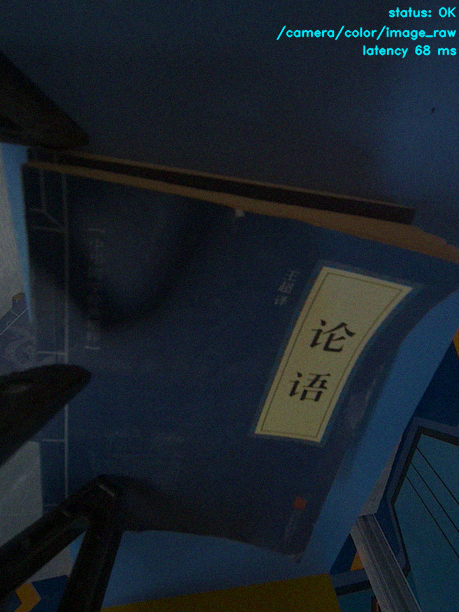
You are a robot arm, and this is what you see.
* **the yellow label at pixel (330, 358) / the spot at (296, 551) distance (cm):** 13.0
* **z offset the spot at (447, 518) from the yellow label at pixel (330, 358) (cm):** 32.3
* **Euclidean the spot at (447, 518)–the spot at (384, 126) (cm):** 54.3
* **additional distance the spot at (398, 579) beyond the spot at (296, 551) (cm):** 38.3
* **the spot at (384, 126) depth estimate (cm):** 10.1
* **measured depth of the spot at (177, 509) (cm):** 17.3
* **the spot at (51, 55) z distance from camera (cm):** 8.0
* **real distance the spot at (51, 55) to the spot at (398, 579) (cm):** 78.8
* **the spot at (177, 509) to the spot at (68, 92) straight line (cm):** 19.3
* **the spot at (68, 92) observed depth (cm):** 8.6
